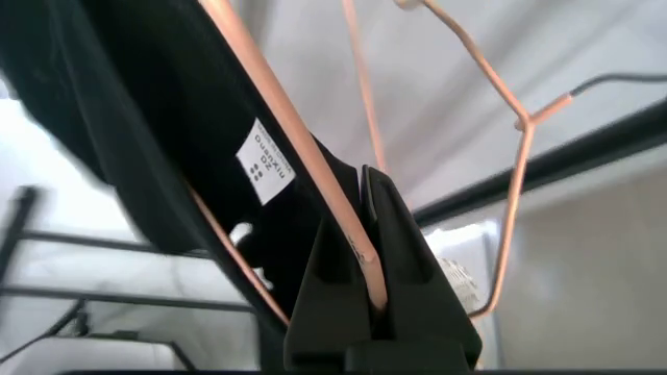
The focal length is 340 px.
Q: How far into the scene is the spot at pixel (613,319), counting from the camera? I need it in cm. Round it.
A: I'd say 96 cm.
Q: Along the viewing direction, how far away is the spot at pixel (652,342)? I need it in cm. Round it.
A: Close to 88 cm.
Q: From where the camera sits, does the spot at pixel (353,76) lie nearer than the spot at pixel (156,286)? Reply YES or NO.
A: YES
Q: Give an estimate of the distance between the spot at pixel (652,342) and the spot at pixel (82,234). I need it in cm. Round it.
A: Straight line: 156 cm.
